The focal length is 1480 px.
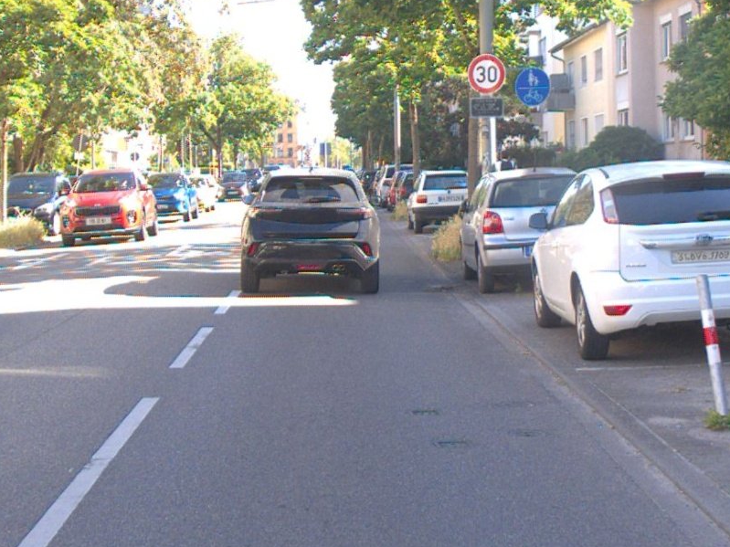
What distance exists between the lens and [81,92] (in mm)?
48266

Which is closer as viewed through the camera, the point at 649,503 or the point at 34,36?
the point at 649,503

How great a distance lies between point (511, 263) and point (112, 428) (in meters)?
9.82

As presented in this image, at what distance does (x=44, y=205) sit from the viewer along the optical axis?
38715mm

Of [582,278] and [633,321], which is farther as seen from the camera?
[582,278]

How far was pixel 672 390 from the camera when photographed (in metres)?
9.79

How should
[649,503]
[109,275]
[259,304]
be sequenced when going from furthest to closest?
[109,275], [259,304], [649,503]

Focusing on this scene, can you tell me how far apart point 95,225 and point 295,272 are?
50.0 ft

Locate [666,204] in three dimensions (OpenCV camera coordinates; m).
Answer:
(2.31, -0.50, 11.23)

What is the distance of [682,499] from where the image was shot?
6794 millimetres

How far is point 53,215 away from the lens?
38.9m

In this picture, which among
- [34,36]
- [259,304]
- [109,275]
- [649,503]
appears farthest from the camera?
[34,36]

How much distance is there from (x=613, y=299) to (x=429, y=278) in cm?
1012

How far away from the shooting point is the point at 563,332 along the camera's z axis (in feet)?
44.6

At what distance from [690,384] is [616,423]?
1.46 metres

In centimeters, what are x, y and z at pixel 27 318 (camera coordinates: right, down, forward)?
(-358, 45, 1586)

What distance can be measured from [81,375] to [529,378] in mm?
3385

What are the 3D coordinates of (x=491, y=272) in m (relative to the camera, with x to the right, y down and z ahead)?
(1.57, -0.01, 18.37)

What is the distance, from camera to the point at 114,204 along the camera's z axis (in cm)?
3334

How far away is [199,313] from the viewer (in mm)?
15978

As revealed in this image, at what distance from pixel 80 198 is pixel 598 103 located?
147 ft

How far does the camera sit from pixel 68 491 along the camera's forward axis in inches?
283

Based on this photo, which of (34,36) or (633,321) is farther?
(34,36)
